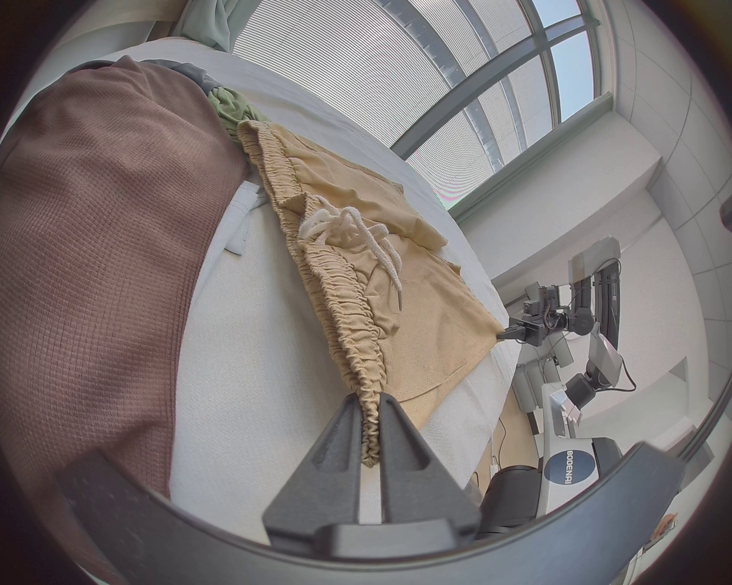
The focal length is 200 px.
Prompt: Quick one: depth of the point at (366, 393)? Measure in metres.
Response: 0.077m.

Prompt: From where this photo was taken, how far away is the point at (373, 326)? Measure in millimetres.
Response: 106mm.

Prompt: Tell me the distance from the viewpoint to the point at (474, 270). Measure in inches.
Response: 29.7in.

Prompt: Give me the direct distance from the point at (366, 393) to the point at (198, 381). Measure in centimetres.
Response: 8.5cm.

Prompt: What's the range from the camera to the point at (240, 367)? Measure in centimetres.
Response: 9.5cm.

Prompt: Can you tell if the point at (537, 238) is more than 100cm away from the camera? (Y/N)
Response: Y.

